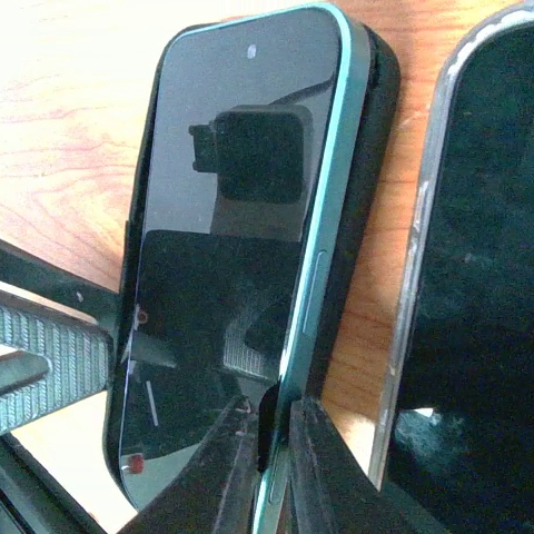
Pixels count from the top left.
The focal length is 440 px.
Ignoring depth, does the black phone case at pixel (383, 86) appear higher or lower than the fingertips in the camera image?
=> Higher.
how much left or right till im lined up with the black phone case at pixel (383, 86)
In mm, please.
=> 21 millimeters right.
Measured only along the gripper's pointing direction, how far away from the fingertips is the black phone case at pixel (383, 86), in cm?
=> 2.6 centimeters.
